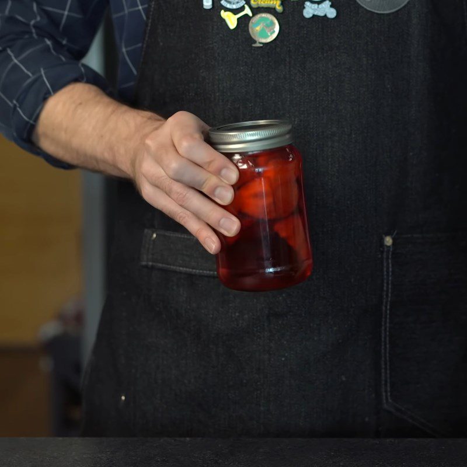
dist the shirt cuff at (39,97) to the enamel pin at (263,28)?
22.7 centimeters
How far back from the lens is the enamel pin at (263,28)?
104.0 centimeters
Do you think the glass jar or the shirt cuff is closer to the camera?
The glass jar
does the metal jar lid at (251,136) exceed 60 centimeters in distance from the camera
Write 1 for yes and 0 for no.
1
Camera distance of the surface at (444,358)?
109.9 centimeters
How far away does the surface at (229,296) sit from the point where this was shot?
106.5 centimeters
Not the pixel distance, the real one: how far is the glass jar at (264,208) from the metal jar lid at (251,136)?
5.8 centimeters
